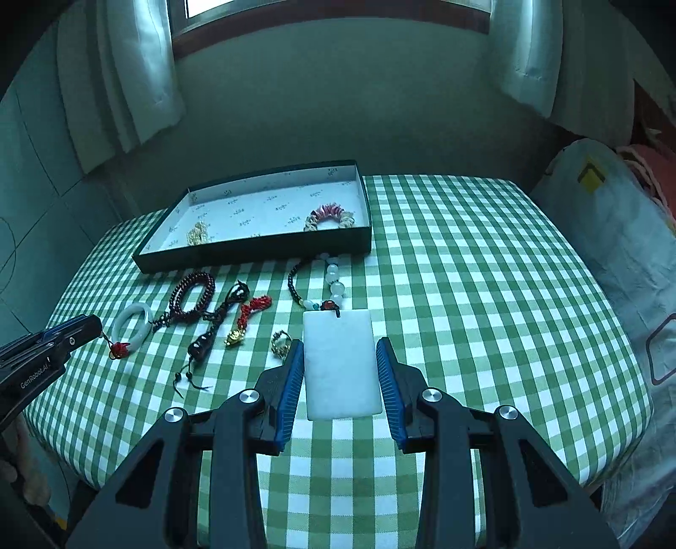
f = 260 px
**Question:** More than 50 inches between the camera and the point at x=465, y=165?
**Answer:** No.

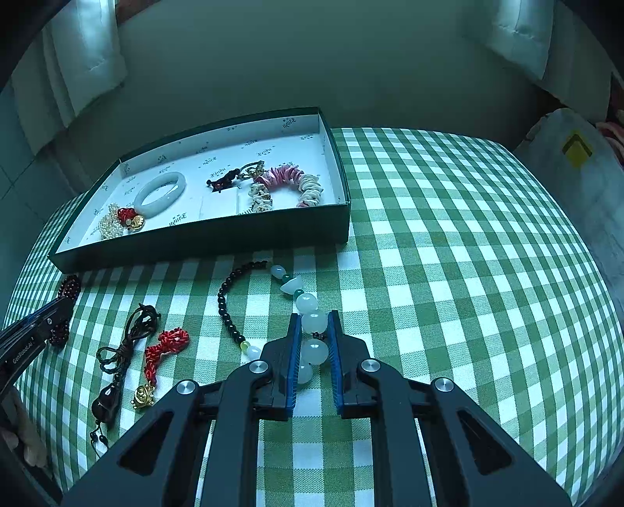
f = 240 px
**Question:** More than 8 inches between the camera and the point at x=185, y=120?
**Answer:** Yes.

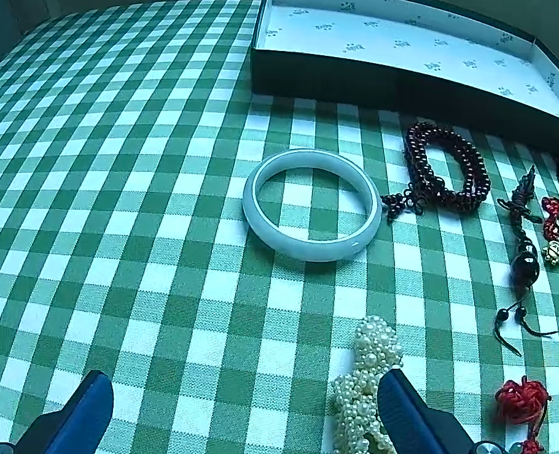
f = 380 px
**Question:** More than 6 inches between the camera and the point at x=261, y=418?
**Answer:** No.

